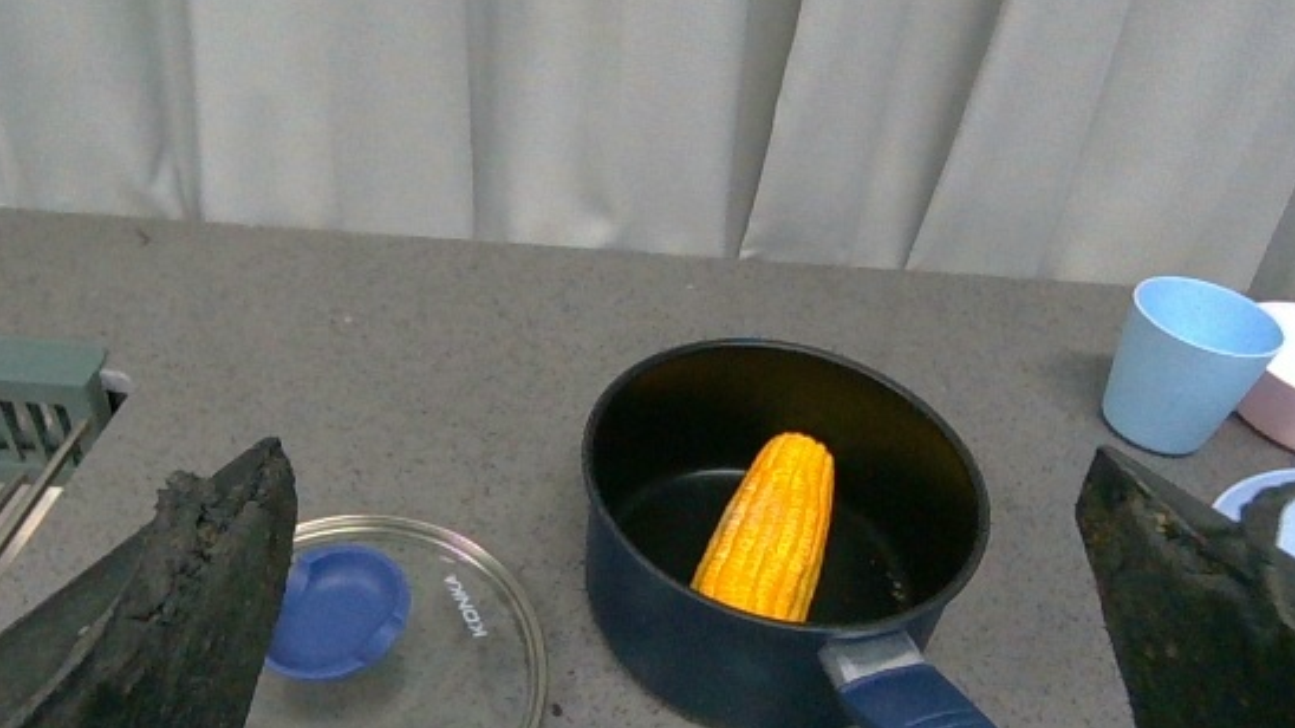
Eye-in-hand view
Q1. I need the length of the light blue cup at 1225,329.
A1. 10.3 centimeters

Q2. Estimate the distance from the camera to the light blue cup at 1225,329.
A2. 54.8 centimeters

